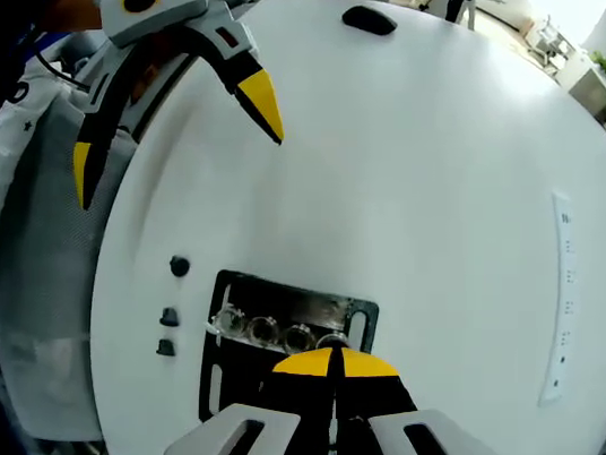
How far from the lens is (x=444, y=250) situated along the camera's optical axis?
18.8 cm

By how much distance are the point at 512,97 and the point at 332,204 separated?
15.19 inches

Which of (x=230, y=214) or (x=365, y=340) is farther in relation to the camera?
(x=230, y=214)

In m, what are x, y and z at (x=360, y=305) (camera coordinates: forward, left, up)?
(0.180, -0.045, -0.062)

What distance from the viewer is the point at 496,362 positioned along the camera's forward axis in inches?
5.95

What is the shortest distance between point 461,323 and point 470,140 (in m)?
0.206

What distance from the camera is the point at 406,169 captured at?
21.3 cm

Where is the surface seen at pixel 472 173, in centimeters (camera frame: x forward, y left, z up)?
(20.8, -18.0, 6.1)

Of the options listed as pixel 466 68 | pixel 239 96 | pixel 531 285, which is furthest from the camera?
pixel 466 68

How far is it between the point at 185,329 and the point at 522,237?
36.1 cm

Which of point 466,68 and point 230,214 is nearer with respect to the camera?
point 230,214

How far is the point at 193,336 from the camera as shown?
183mm

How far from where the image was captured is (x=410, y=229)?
0.644 ft

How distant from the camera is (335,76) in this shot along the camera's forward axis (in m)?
0.256

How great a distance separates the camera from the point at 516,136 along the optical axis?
221 millimetres

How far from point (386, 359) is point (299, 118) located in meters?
0.247

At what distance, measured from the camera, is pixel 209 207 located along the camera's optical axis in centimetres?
21.6

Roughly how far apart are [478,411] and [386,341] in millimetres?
145

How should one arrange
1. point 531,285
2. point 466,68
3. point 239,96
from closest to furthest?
point 239,96 → point 531,285 → point 466,68

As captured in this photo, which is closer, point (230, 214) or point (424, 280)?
point (424, 280)

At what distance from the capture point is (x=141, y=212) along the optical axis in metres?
0.222

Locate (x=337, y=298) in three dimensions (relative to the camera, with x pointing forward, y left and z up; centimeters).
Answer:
(14.5, -2.1, -4.5)

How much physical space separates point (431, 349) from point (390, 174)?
6.47 inches
